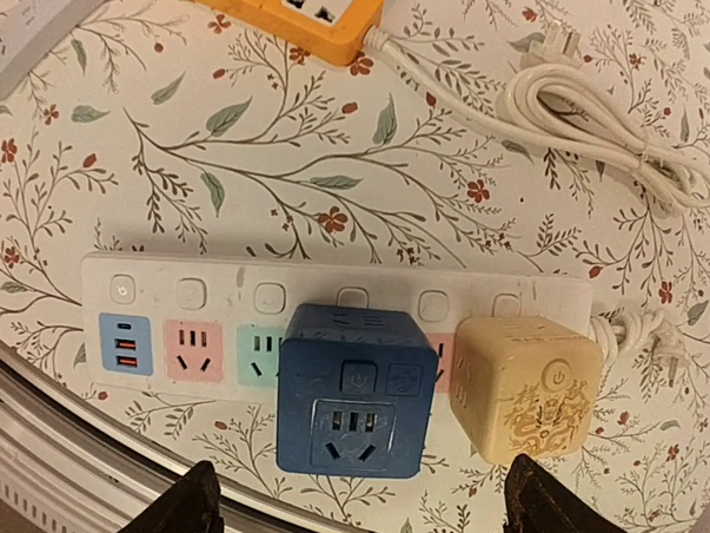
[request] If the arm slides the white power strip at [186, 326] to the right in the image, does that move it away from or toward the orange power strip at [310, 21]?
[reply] toward
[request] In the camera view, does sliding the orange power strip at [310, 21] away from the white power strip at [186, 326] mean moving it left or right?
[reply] right
